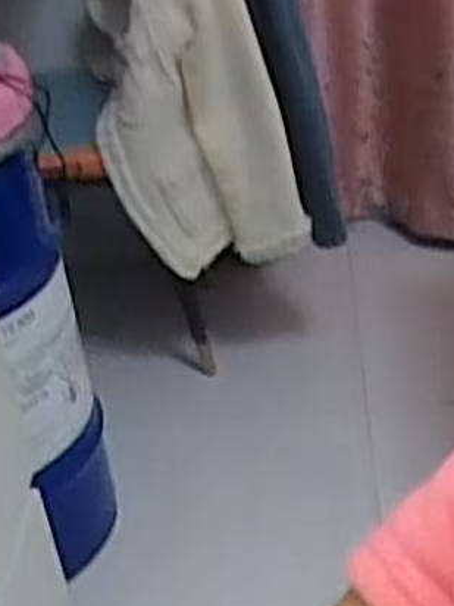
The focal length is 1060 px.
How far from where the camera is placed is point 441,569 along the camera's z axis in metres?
0.365

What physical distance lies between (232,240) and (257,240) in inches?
1.89

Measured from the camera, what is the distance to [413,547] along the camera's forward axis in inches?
14.76

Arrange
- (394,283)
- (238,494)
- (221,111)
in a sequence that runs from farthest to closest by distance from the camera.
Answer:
(394,283), (238,494), (221,111)

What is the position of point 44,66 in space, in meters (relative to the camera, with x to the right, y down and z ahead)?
(-0.279, -0.360, 1.694)

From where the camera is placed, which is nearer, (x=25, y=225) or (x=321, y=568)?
(x=25, y=225)

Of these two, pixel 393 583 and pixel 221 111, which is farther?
pixel 221 111

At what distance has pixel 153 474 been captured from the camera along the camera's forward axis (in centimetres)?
168.1

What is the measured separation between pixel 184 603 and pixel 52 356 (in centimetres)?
56.1

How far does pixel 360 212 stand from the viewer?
7.439 feet

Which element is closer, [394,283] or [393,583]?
[393,583]

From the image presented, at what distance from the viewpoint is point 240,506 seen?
172.8 cm

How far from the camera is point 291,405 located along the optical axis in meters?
1.749

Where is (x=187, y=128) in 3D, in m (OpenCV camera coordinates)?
(-0.056, -0.246, 1.553)

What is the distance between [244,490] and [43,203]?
68.1cm

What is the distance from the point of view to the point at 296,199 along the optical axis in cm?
164.7

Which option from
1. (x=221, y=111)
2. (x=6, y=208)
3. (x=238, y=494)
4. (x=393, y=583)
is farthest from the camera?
(x=238, y=494)

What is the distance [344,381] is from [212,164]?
0.416 meters

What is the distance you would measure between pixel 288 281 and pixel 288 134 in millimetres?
311

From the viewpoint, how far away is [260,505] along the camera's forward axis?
1743 millimetres

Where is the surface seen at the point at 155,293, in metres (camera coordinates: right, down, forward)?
(-0.118, -0.014, 1.772)

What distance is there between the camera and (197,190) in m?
1.622

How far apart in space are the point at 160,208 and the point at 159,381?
0.294 metres
